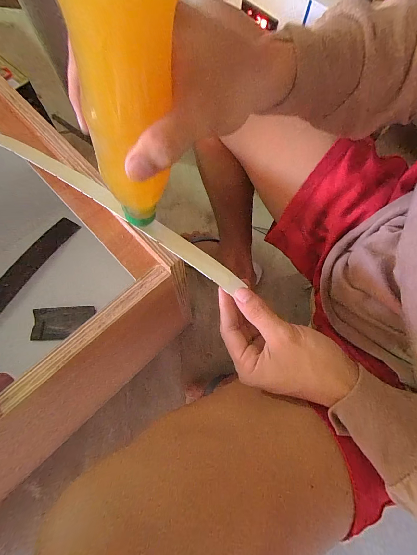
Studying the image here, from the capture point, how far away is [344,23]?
19.7cm

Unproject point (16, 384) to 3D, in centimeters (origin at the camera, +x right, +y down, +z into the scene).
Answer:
(-18.1, 10.1, 24.5)

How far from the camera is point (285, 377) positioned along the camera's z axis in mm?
225

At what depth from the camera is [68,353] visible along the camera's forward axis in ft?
0.835

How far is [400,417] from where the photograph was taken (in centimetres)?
21.8

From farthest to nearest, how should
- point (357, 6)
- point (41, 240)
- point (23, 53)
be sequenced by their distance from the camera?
point (23, 53) > point (41, 240) > point (357, 6)

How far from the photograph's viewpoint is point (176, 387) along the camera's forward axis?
1.945ft

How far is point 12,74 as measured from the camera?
0.608 meters

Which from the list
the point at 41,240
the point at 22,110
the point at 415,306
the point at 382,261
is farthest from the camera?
the point at 41,240

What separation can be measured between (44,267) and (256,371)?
62.7 cm

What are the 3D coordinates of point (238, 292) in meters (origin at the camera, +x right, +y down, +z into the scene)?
(0.029, 0.015, 0.251)

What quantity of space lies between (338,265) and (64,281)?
610 millimetres

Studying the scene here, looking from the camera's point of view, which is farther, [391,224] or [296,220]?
[296,220]

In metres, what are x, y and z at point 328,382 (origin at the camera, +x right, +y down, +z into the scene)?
(0.098, 0.087, 0.214)

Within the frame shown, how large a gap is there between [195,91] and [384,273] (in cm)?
27.0

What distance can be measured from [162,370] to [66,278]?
328 mm

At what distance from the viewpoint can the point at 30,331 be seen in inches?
23.96

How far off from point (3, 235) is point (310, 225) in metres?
0.719

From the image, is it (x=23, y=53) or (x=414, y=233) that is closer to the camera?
(x=414, y=233)

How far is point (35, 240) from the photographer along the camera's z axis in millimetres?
699

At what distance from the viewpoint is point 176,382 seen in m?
0.597

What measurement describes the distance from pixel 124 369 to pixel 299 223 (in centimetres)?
49.5

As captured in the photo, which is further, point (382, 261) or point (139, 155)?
point (382, 261)
